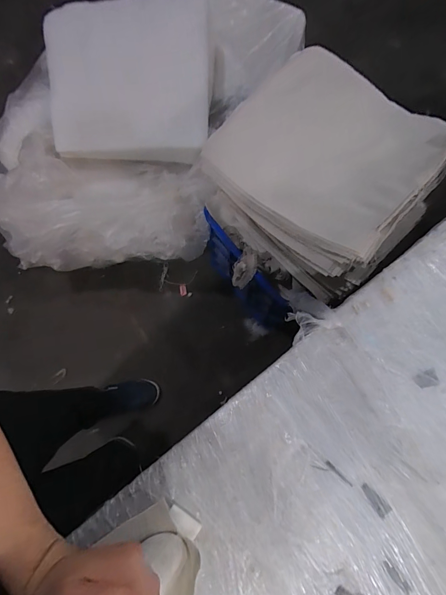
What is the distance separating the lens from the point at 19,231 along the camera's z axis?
3.293ft

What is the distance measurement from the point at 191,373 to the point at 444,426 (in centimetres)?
86.6

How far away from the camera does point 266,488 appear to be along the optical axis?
1.755ft

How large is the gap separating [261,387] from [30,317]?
1.092 m

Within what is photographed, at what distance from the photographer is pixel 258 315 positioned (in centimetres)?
121.6

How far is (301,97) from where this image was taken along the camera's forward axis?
0.796 m

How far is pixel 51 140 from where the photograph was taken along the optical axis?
1.140 metres

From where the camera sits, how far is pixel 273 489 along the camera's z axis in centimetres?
53.4

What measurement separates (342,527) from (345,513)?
2.1cm

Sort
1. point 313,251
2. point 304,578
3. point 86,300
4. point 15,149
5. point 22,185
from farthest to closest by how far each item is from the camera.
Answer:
1. point 86,300
2. point 15,149
3. point 22,185
4. point 313,251
5. point 304,578

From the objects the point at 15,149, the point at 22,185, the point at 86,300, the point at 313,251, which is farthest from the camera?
the point at 86,300

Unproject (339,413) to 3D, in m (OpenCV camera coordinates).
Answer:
(0.203, 0.201, 0.565)

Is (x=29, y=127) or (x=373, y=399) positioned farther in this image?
(x=29, y=127)

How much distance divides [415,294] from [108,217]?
2.853 ft

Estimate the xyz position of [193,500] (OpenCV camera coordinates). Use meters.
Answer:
(-0.047, 0.329, 0.540)

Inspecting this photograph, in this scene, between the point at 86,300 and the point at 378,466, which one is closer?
the point at 378,466

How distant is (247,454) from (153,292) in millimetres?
855

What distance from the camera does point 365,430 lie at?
556 millimetres

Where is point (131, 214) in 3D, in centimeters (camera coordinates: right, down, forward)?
(-29.1, -26.3, 100.9)

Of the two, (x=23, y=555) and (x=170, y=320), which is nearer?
(x=23, y=555)

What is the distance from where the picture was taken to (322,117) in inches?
31.80

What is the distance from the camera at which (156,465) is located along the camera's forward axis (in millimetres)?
564

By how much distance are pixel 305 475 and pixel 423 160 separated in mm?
747
